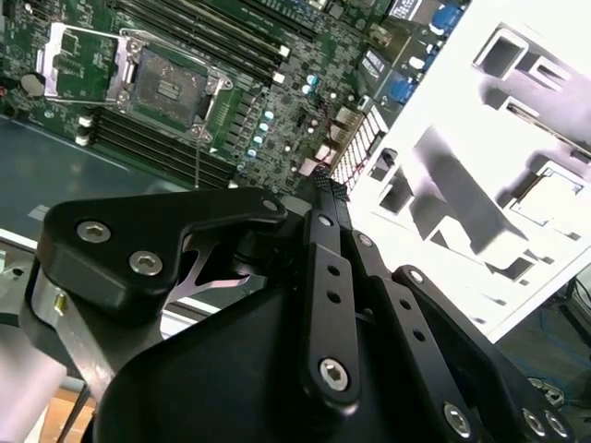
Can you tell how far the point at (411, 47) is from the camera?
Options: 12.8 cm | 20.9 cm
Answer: 20.9 cm
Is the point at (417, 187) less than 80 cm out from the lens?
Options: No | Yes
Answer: Yes
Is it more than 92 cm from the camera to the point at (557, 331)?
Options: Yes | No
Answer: Yes
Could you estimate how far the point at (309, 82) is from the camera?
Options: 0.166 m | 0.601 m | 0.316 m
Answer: 0.316 m
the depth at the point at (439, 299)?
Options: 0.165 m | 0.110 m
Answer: 0.110 m
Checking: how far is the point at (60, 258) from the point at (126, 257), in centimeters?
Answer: 1.2 cm
